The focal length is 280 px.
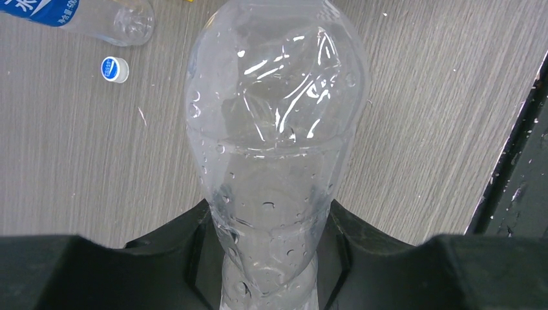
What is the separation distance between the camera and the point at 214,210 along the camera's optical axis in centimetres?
10.6

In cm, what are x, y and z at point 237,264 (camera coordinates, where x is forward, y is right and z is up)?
(8.7, -1.1, -3.4)

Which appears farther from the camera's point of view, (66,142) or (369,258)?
(66,142)

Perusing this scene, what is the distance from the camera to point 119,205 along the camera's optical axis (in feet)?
1.25

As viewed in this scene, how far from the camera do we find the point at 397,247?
7.0cm

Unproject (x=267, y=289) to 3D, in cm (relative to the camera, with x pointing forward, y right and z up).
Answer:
(9.0, -0.2, -4.3)

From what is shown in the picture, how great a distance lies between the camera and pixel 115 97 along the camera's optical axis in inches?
14.08

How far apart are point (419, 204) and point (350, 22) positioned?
0.18 meters

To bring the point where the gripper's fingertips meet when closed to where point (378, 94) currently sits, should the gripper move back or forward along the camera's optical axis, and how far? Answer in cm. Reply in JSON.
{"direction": "forward", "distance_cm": 11.1}

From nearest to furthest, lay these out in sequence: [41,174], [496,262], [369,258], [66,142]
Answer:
[496,262] < [369,258] < [66,142] < [41,174]

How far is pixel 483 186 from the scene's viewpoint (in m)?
0.24

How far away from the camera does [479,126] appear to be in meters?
0.24

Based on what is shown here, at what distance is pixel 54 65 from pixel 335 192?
41.5 cm

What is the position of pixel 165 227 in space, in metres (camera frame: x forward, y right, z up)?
(0.087, -0.034, -0.022)

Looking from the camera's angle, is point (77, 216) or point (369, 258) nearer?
point (369, 258)

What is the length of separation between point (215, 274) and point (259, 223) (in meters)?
0.04

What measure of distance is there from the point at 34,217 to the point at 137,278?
0.54 metres

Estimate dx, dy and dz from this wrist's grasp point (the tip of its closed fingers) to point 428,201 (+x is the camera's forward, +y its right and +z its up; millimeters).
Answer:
(109, 147, -25)

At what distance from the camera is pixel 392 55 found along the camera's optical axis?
252 mm

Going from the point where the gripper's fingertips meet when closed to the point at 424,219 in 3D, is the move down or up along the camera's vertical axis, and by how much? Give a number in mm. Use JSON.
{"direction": "down", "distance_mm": 42}

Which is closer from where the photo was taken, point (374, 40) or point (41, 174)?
point (374, 40)

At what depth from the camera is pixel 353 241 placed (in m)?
0.07

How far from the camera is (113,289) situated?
0.144ft

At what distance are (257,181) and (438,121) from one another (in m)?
0.23

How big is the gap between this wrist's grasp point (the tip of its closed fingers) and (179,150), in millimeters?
220

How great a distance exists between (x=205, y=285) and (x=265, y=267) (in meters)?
0.02

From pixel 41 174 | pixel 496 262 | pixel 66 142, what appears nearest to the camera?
pixel 496 262
